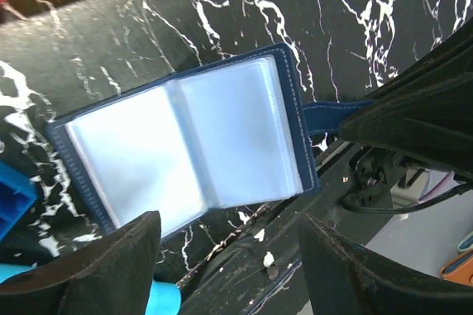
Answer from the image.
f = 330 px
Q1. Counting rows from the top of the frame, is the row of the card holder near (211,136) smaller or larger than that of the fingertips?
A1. smaller

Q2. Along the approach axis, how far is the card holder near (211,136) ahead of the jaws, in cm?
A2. 7.7 centimetres

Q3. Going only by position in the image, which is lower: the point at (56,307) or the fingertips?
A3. the point at (56,307)

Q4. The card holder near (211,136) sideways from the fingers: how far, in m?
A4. 0.012 metres to the left

